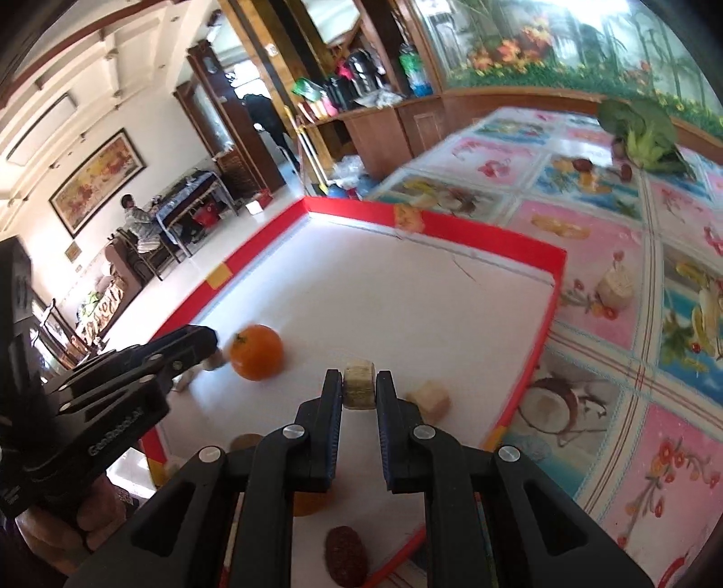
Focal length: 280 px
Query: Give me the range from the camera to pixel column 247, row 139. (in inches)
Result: ~109.8 inches
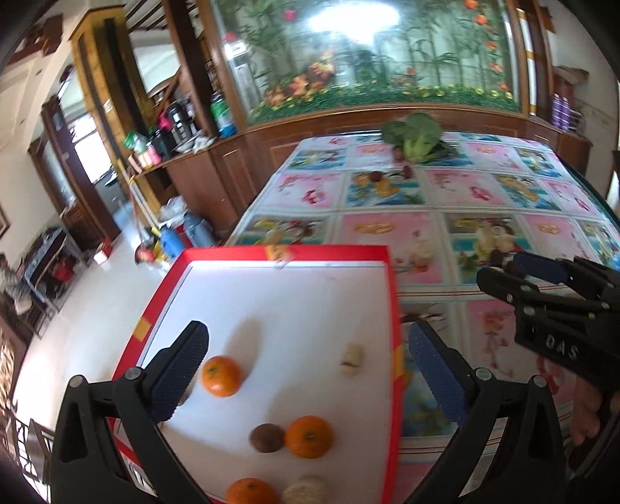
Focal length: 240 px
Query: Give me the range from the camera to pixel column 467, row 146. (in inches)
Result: ~16.9 inches
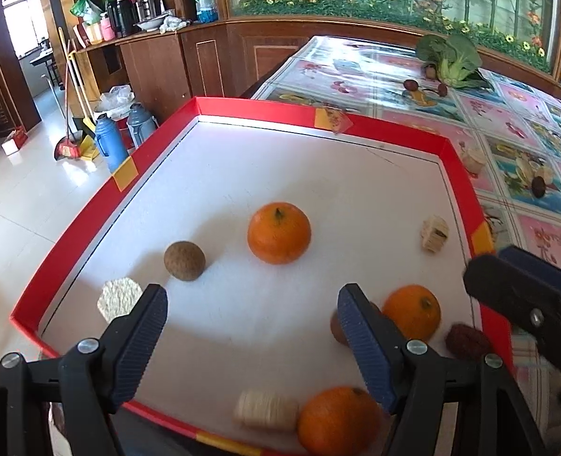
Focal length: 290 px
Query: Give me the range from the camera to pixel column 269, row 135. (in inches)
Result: ~10.3 inches
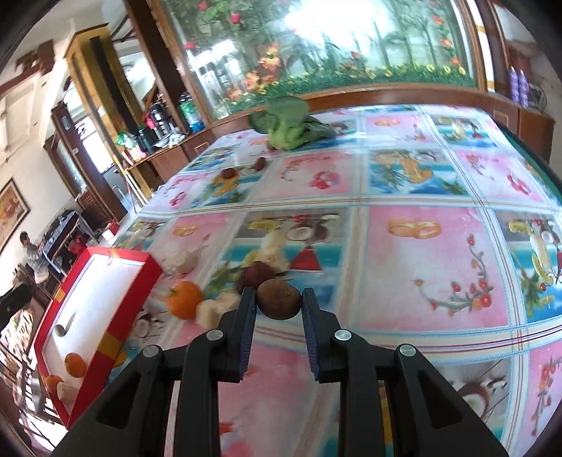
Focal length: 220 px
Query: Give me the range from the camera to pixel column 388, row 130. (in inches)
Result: ~12.6 inches
